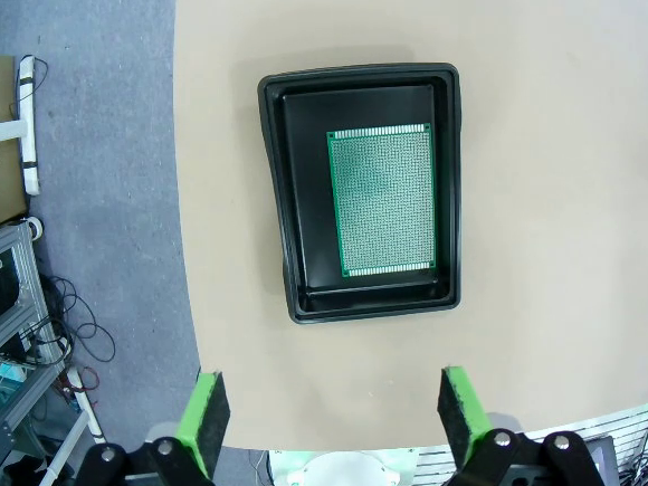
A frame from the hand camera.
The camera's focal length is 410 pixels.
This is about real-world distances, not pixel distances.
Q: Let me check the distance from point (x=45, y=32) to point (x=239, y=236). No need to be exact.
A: 51 inches
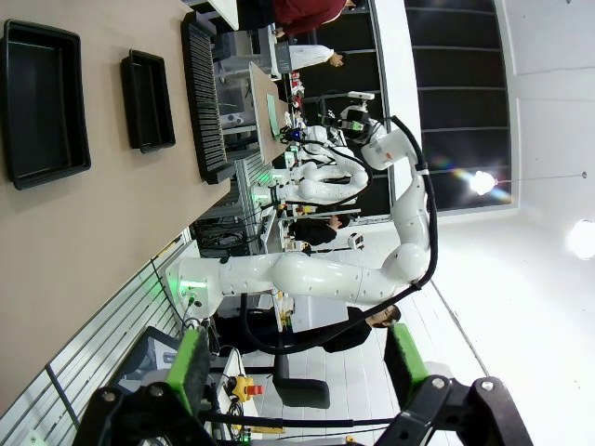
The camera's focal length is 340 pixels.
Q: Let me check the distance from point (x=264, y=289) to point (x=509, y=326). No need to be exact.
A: 113 inches
